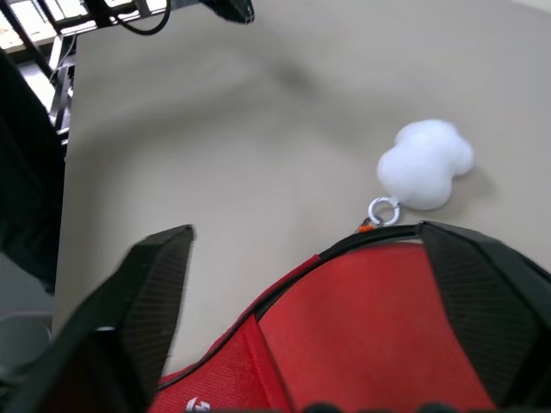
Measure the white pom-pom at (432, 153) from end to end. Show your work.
Physical span ~ 6.2 cm
Opposite edges: (398, 199), (453, 126)
Span in the image = sqrt((453 - 398)**2 + (199 - 126)**2) = 91 px
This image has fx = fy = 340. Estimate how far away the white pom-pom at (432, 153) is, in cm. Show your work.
Depth = focal length * physical span / span in the image = 340 * 6.2 / 91 = 23.2 cm
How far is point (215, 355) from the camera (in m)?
0.18
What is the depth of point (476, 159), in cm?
26.5
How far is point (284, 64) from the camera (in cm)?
38.4
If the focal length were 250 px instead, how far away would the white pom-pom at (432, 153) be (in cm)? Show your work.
Depth = focal length * physical span / span in the image = 250 * 6.2 / 91 = 17.0 cm
